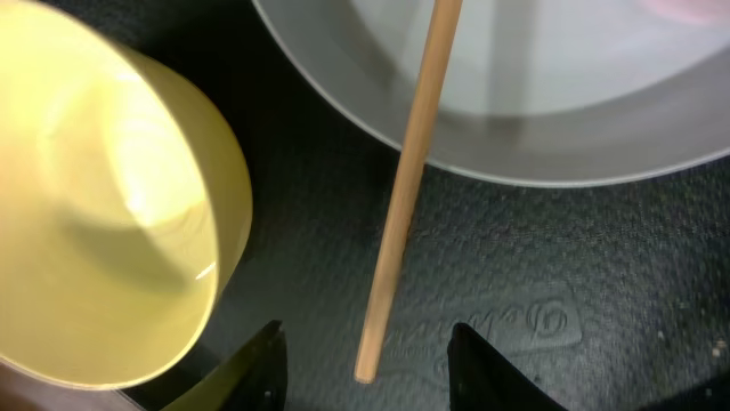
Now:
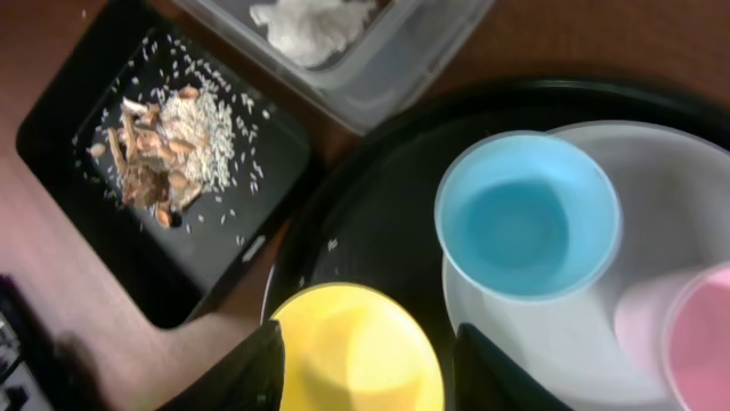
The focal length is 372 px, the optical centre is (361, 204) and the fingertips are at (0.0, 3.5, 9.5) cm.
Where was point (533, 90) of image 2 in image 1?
out of view
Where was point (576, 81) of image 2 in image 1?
out of view
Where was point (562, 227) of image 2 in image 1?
out of view
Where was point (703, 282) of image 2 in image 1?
out of view
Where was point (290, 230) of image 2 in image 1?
out of view
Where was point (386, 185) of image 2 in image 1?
out of view
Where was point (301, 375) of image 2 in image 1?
[64, 224]
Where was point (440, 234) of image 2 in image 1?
out of view
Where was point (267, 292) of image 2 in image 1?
out of view
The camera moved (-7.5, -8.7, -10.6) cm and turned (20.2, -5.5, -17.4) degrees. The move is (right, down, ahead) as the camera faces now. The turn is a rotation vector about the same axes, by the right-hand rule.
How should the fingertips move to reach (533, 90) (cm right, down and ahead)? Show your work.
Match in image 1: out of view, so can't triangulate
Depth by eye ≈ 24.9 cm
Right of the camera = (x - centre x) * depth / focal length = (533 - 361) * 24.9 / 372 = 11.5 cm
Down from the camera = (y - centre y) * depth / focal length = (90 - 204) * 24.9 / 372 = -7.6 cm
Offset = (right, down, depth) - fingertips = (11.5, -7.6, 24.9) - (0.0, 3.5, 9.5) = (11.5, -11.1, 15.4) cm
Between the fingers? no
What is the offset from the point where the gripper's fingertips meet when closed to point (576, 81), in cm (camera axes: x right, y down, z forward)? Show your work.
Match in image 1: out of view, so can't triangulate
Depth by eye ≈ 23.8 cm
Right of the camera = (x - centre x) * depth / focal length = (576 - 361) * 23.8 / 372 = 13.8 cm
Down from the camera = (y - centre y) * depth / focal length = (81 - 204) * 23.8 / 372 = -7.9 cm
Offset = (right, down, depth) - fingertips = (13.8, -7.9, 23.8) - (0.0, 3.5, 9.5) = (13.8, -11.4, 14.3) cm
Between the fingers? no
